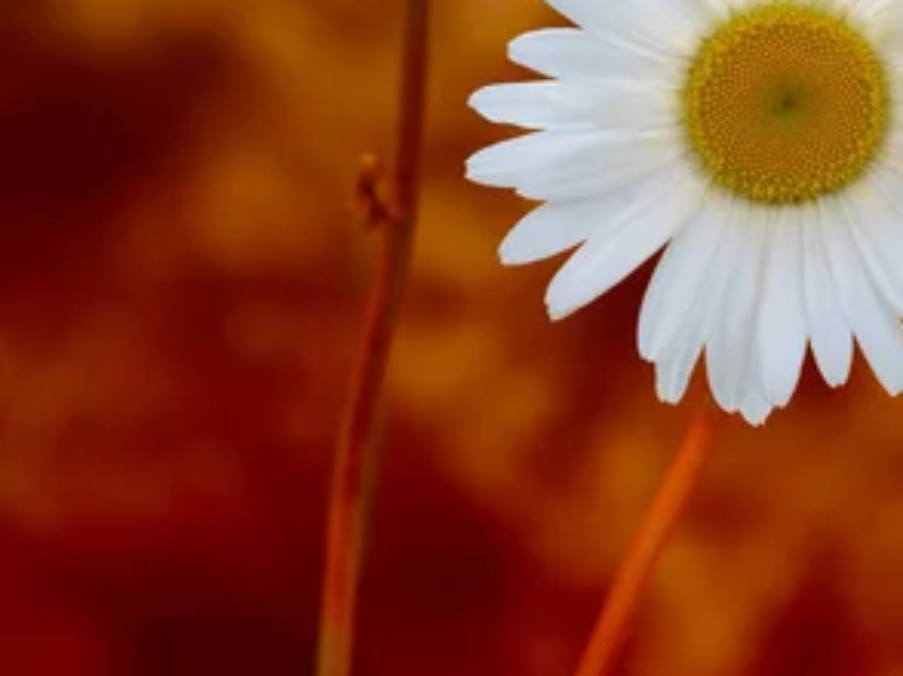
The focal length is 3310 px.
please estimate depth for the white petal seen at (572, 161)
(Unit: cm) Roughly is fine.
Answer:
About 28 cm.
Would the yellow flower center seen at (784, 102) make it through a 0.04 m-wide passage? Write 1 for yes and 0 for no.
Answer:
1
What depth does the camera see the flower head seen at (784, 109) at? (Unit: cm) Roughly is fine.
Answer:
About 28 cm.
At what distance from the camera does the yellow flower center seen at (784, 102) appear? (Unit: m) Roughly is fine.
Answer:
About 0.28 m.
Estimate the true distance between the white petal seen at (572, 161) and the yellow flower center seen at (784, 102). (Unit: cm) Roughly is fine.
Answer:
About 2 cm.
